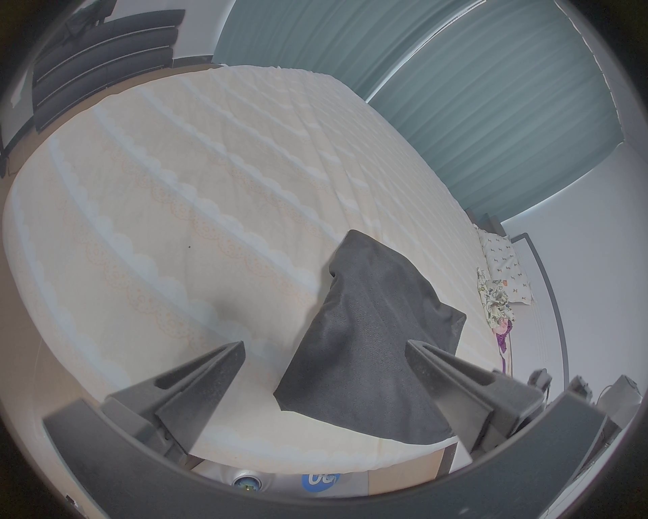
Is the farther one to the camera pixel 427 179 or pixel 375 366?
pixel 427 179

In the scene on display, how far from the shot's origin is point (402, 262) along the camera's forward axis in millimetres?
239

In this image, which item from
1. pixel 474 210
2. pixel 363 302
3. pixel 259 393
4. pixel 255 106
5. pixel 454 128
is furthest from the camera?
pixel 474 210

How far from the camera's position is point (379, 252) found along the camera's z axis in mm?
225

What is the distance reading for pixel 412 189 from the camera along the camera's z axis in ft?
1.659

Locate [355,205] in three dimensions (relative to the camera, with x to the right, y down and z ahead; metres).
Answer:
(0.051, -0.086, 0.267)

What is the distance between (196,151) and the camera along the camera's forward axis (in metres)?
0.151

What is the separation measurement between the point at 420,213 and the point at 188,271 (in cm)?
52.1

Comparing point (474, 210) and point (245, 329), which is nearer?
point (245, 329)

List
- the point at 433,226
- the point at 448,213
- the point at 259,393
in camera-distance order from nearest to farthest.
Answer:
the point at 259,393 → the point at 433,226 → the point at 448,213

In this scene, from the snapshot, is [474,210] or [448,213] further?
[474,210]

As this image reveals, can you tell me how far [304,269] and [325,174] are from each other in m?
0.164

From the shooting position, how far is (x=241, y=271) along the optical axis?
0.457 feet

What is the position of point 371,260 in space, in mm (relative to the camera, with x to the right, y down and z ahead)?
(58, 1, 209)

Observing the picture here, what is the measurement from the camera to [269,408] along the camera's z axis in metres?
0.107

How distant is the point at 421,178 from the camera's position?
0.663m

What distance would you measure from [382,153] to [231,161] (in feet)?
1.574

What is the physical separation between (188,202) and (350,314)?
7.14 inches

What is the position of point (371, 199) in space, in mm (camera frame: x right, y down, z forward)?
(89, -112, 309)

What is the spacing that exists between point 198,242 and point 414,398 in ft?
0.917

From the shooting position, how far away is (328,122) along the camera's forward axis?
1.199 ft

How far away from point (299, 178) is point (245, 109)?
0.560 ft

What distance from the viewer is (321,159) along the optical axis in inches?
10.60
